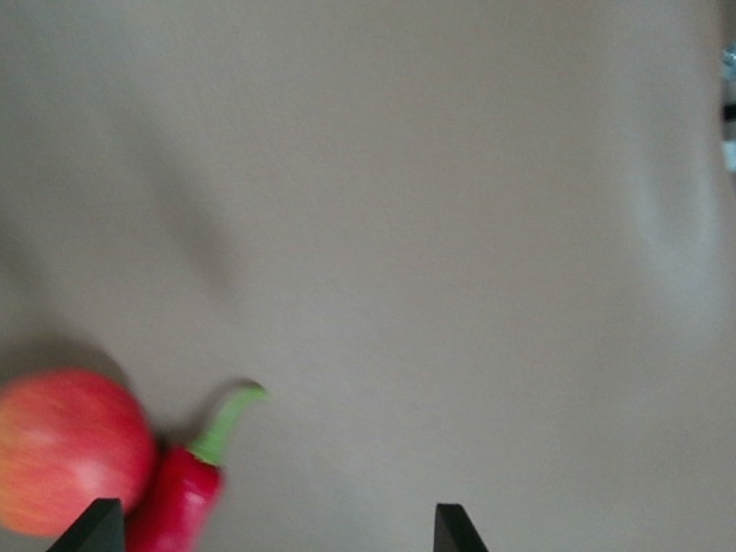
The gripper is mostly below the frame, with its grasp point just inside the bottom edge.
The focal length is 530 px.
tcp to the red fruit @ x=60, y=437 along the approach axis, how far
59 millimeters

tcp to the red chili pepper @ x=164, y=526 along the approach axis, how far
104 millimeters

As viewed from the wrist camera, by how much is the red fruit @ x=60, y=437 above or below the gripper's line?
13 millimeters up

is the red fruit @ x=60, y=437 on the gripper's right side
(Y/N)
N

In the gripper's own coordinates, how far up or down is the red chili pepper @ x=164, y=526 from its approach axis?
46 millimeters down

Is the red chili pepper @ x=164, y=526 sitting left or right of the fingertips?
Left

